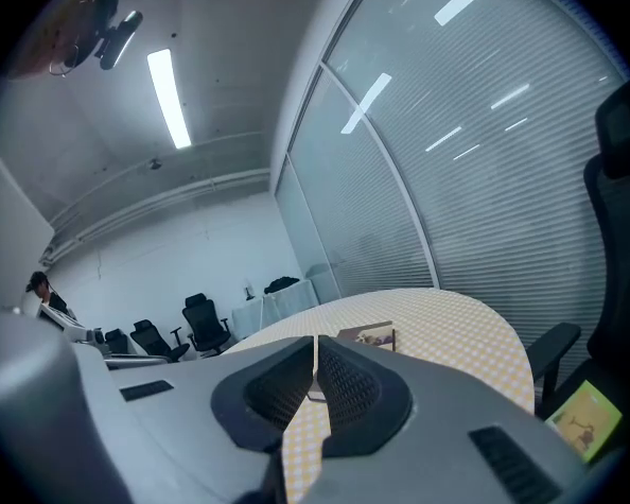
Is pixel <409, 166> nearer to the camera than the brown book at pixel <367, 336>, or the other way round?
brown book at pixel <367, 336>

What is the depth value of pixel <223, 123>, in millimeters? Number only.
2057

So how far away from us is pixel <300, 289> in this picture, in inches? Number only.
92.2

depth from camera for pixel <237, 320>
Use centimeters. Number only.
192.2

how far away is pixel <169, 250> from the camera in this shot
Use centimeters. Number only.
224.4

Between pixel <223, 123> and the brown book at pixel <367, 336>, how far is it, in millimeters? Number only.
3334

